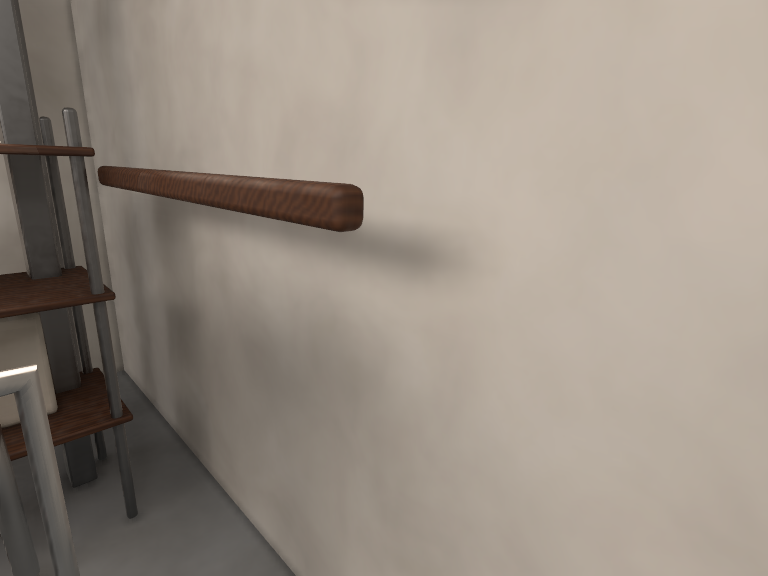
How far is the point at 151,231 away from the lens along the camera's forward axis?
212.3 centimetres

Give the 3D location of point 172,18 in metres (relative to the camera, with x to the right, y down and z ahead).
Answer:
(-0.750, -0.956, 1.544)

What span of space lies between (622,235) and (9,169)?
2009 mm

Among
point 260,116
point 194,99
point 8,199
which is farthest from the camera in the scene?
point 8,199

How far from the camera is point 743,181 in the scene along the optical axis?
50.7 centimetres

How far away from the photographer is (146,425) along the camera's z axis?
2.46 meters

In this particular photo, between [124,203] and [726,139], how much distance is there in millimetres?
2624

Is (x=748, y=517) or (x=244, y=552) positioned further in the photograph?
(x=244, y=552)

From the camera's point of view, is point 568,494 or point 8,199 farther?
point 8,199

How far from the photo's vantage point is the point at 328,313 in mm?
1158

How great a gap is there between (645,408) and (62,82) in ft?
10.64

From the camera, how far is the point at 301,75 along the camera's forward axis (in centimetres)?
106.9

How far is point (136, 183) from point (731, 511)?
4.842 feet

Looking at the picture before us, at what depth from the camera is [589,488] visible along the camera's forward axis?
70.9 centimetres

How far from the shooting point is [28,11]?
2367 mm

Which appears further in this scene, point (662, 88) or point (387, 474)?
point (387, 474)

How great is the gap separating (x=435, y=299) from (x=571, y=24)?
1.645 feet

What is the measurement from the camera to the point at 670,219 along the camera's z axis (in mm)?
565

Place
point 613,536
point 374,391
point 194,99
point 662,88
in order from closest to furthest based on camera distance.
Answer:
point 662,88
point 613,536
point 374,391
point 194,99

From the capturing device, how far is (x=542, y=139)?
2.191ft

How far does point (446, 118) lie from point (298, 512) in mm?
1343

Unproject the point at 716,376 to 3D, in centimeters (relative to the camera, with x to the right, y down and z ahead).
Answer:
(42.6, 11.3, 55.8)

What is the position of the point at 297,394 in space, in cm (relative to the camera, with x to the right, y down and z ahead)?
(-26.9, 33.1, 135.3)
